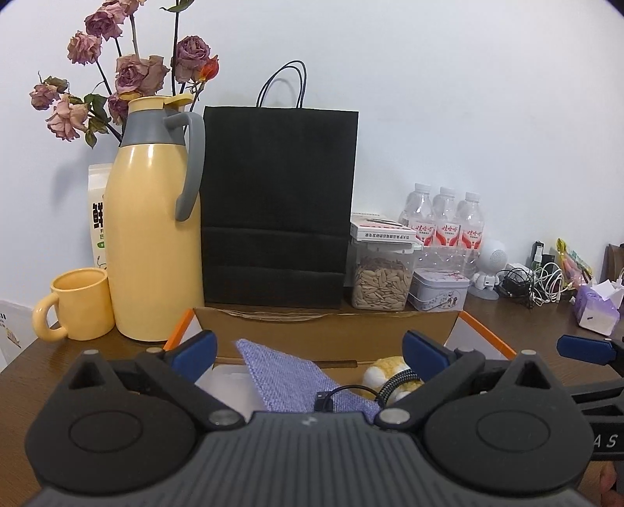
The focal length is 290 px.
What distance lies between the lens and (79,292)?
286 mm

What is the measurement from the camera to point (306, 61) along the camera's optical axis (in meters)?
0.48

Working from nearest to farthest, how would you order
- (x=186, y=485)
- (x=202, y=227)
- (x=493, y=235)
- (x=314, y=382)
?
(x=186, y=485) < (x=314, y=382) < (x=202, y=227) < (x=493, y=235)

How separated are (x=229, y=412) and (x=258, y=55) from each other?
1.995 ft

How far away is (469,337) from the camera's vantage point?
0.31 metres

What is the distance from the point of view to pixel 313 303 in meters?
0.49

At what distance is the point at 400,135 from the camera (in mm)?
536

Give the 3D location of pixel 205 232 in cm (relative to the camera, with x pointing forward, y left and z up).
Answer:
(45.1, 17.1, 4.6)

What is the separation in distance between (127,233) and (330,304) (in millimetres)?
334

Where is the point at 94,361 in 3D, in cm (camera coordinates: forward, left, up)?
(7.2, 7.2, -3.3)

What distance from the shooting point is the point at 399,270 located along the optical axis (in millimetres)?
474

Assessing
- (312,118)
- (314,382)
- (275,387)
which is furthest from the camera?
(312,118)

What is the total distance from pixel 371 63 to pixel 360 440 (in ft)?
2.06

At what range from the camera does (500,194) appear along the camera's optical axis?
1.915 ft

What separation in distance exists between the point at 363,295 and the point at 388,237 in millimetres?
112

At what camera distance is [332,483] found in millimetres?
40

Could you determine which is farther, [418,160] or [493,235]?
[493,235]

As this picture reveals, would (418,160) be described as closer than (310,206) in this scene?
No

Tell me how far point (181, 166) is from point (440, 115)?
0.52 m

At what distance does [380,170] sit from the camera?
0.56m

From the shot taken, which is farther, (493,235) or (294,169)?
(493,235)

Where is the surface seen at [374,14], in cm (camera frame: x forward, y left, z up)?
(45.1, -13.8, 53.2)

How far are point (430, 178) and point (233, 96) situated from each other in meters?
0.44
